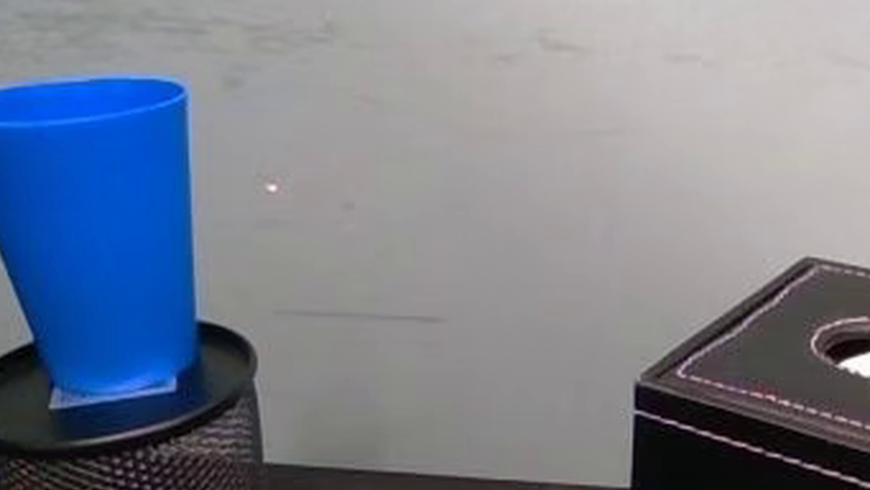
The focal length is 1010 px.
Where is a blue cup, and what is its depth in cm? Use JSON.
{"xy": [75, 164], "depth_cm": 25.3}
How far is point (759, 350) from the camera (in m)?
0.307
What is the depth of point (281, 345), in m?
0.719
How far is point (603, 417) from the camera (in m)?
0.700
